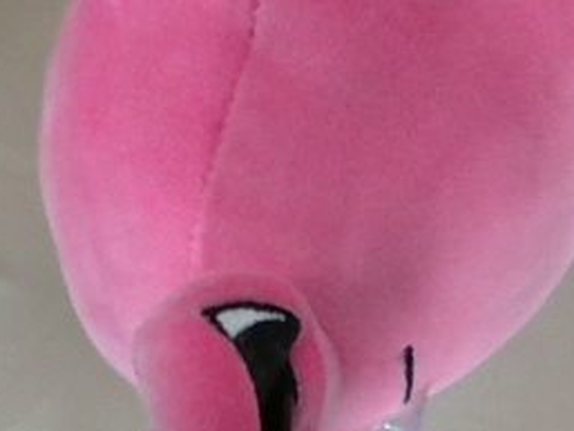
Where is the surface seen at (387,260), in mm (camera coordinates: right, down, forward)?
(17, 8, 152)

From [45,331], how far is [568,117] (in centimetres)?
91.8

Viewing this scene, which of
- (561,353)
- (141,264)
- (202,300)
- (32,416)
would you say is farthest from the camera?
(32,416)

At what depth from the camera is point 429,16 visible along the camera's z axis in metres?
0.156

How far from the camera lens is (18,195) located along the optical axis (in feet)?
2.717

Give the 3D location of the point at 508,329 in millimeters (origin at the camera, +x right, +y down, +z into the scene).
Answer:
(46, 24, 184)

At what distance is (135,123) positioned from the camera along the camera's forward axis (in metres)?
0.154

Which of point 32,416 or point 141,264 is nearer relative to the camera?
point 141,264

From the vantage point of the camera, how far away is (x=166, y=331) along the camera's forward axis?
5.08 inches

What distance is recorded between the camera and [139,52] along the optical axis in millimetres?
157

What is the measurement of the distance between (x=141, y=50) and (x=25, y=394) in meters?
1.080

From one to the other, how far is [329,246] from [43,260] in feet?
2.615

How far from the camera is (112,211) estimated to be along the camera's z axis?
15.7 centimetres

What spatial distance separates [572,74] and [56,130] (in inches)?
4.03

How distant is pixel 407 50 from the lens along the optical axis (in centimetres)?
15.4

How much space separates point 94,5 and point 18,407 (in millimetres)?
1119

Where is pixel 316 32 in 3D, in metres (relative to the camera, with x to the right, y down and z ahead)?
(0.005, -0.033, 0.152)

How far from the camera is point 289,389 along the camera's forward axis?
0.431 ft

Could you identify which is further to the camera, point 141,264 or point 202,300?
point 141,264

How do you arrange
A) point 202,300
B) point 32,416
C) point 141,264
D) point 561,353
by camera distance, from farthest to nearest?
point 32,416
point 561,353
point 141,264
point 202,300

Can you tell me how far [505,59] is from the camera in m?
0.161
